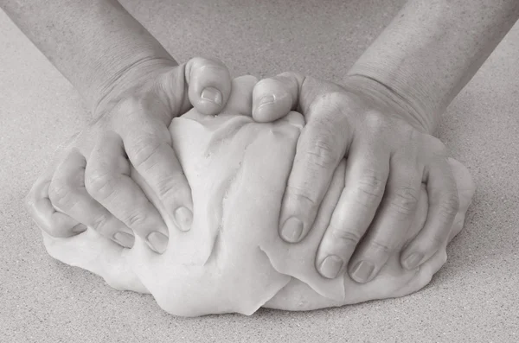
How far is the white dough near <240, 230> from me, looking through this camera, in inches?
roughly 23.3 inches
